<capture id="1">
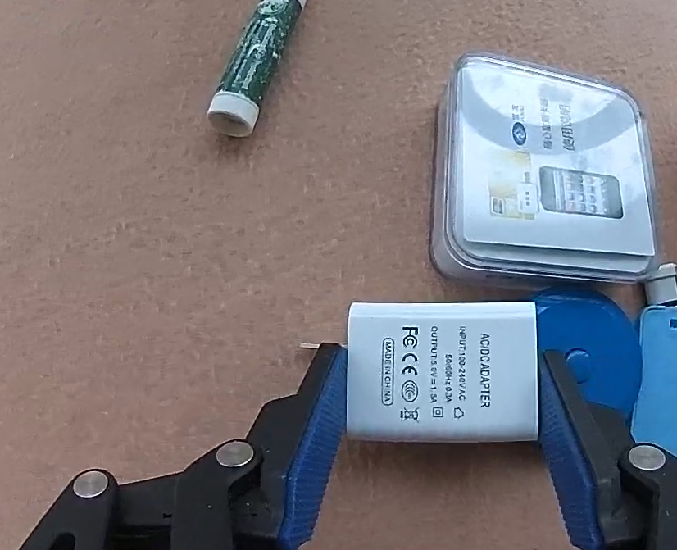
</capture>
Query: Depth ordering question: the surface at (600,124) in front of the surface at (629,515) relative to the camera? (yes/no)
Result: no
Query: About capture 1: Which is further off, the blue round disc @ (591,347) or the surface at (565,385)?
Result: the blue round disc @ (591,347)
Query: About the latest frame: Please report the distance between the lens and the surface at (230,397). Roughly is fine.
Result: 14 cm
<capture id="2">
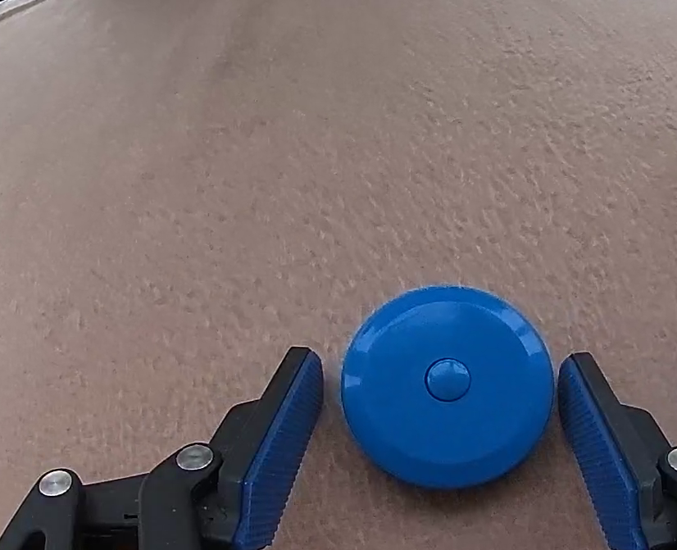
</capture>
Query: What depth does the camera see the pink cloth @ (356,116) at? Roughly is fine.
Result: 17 cm
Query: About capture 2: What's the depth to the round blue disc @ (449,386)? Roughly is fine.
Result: 10 cm
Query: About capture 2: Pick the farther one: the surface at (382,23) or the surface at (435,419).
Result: the surface at (382,23)
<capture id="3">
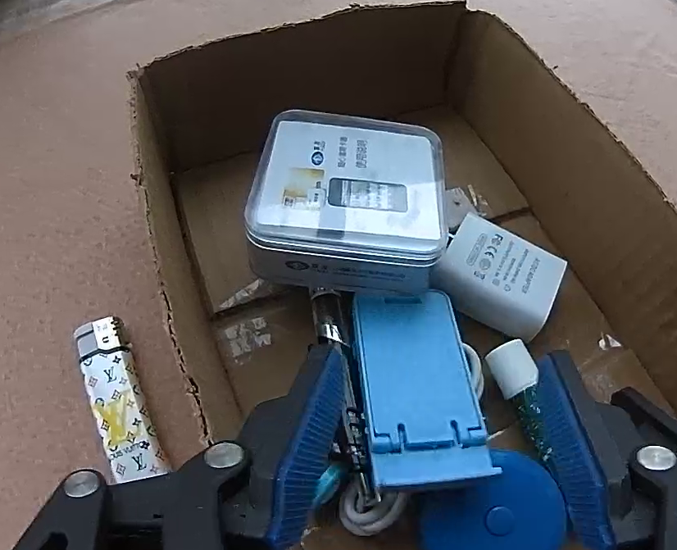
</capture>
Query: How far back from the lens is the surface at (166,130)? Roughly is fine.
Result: 21 cm
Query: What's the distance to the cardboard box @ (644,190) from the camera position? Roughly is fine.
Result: 17 cm
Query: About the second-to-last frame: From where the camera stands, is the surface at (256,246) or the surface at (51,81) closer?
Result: the surface at (256,246)
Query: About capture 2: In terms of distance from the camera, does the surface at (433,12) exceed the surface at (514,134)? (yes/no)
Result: yes
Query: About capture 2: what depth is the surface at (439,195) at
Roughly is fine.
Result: 15 cm
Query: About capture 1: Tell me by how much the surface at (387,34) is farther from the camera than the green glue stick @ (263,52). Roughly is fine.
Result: 2 cm
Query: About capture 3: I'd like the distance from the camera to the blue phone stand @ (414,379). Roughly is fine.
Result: 16 cm
